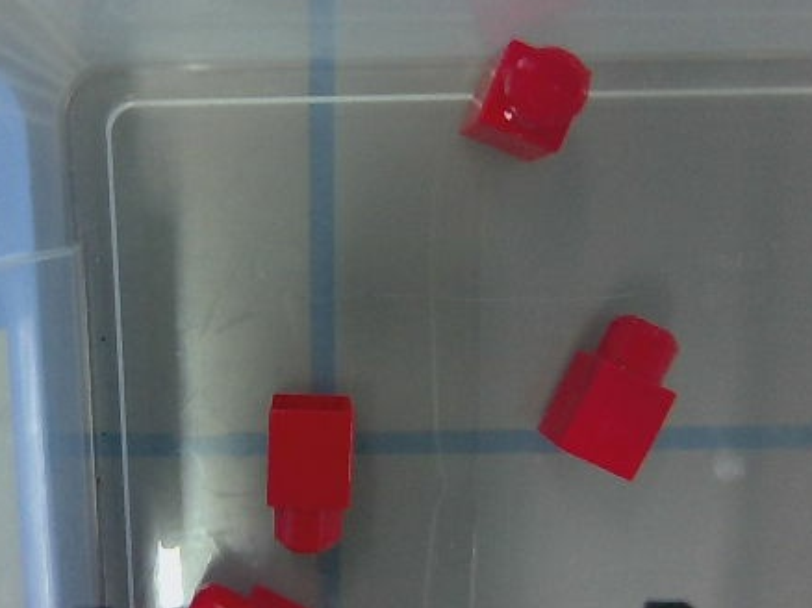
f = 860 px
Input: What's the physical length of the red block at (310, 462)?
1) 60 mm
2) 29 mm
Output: 1
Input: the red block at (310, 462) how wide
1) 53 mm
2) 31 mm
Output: 2
